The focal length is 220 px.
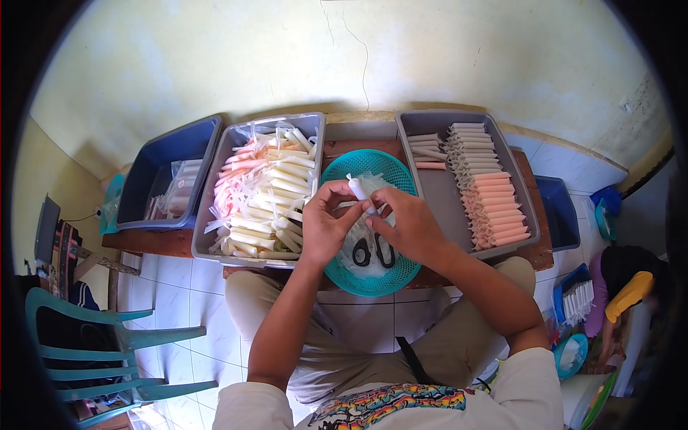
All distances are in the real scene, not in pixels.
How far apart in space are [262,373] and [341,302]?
1.590 ft

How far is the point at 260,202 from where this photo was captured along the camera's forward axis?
45.8 cm

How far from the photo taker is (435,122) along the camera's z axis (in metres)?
0.526

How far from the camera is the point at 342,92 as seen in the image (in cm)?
53.6

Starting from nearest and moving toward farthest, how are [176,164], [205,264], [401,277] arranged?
[401,277] → [176,164] → [205,264]

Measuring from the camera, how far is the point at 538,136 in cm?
55.7

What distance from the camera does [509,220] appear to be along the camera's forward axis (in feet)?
1.389

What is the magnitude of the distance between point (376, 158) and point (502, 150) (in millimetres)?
361

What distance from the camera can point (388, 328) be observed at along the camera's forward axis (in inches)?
28.30

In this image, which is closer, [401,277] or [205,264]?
[401,277]

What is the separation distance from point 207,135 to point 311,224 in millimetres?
624

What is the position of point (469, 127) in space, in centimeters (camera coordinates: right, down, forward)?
(34.9, -27.2, 51.2)

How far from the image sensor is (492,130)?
1.593 ft

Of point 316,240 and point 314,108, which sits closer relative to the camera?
point 316,240

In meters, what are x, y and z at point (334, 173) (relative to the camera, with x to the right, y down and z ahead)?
(-0.028, -0.113, 0.493)

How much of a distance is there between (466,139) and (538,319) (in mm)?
474

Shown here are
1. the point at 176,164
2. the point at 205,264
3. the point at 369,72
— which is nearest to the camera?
the point at 369,72

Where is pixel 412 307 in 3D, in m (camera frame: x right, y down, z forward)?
(0.237, 0.304, 0.734)

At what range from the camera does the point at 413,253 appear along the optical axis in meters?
0.311

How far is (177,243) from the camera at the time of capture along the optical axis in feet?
1.840

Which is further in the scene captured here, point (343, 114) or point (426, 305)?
point (426, 305)

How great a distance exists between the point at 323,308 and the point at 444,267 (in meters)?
0.569

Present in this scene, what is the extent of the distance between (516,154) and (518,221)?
352 millimetres
